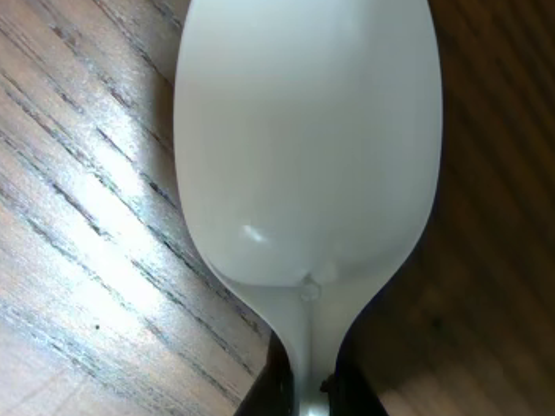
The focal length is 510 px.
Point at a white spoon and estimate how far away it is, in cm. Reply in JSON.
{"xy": [309, 81], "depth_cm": 6.9}
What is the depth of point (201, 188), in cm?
7.6
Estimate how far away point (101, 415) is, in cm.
10.0
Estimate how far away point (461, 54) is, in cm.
7.0
